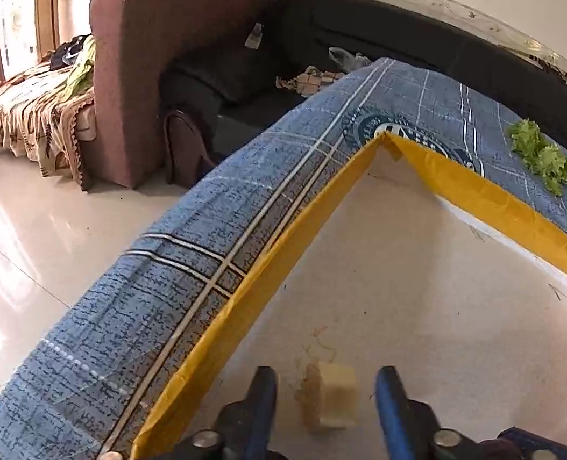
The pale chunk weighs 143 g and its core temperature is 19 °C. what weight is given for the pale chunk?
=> The pale chunk weighs 143 g.
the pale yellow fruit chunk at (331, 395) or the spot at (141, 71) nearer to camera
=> the pale yellow fruit chunk
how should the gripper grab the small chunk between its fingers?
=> Gently, by its sides
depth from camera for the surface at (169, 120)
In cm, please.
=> roughly 122.8 cm
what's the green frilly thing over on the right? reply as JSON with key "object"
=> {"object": "leafy greens"}
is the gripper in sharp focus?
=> No, it's blurry
